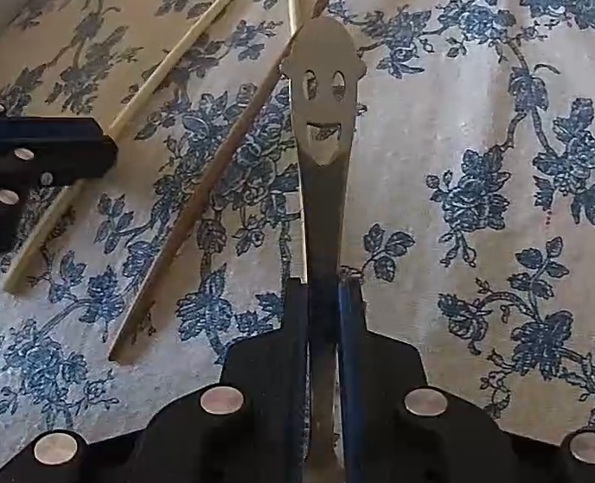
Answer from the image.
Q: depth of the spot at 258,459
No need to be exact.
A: approx. 3 inches
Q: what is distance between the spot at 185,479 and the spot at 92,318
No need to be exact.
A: approx. 5 inches
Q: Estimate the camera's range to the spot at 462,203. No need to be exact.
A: approx. 7 inches
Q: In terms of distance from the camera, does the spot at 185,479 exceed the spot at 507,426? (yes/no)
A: no
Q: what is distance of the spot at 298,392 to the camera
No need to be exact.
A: approx. 3 inches
